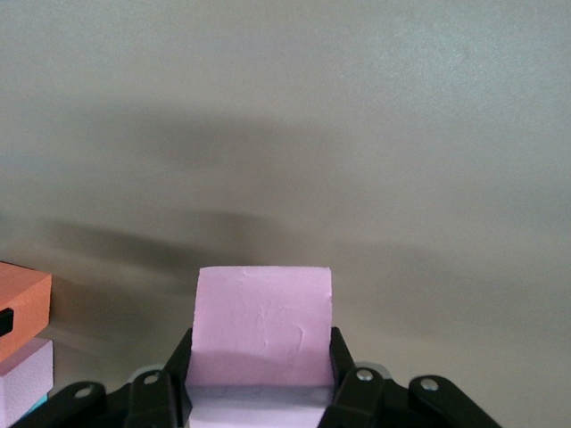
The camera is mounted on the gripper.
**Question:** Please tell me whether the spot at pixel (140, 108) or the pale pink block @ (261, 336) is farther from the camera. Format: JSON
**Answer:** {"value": "spot at pixel (140, 108)"}

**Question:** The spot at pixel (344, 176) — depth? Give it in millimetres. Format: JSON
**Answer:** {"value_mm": 266}

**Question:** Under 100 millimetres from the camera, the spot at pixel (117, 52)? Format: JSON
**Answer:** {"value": false}

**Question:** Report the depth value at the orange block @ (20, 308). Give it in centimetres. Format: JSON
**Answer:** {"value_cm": 29.3}

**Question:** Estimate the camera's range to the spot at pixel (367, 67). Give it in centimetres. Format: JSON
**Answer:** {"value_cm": 23.8}

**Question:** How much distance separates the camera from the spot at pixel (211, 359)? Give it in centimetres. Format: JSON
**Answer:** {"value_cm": 12.8}

